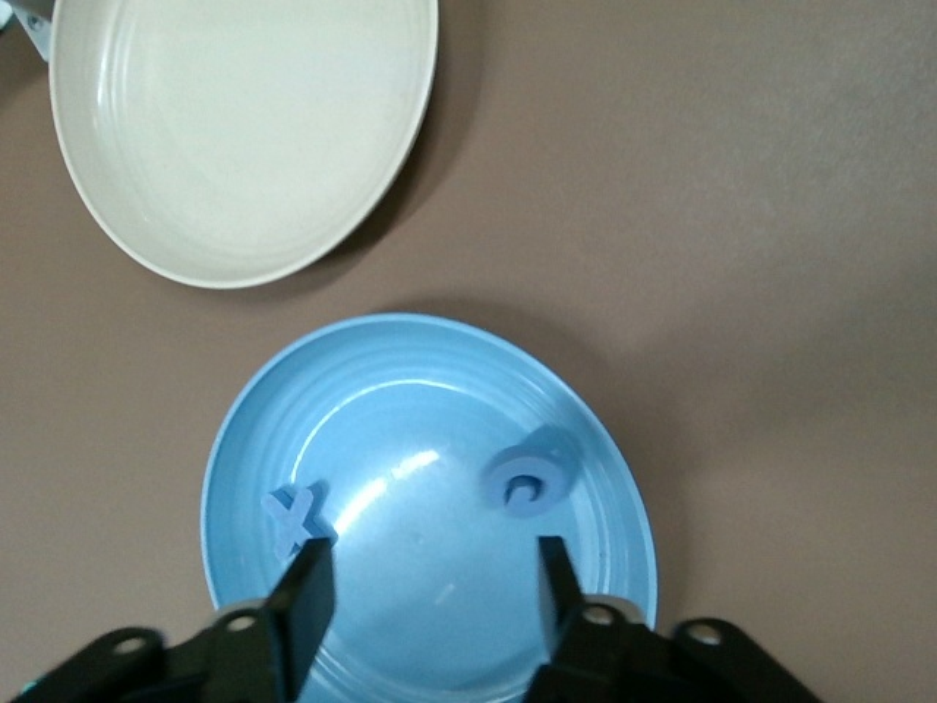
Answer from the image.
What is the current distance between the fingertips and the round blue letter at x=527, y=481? I estimate 0.073 meters.
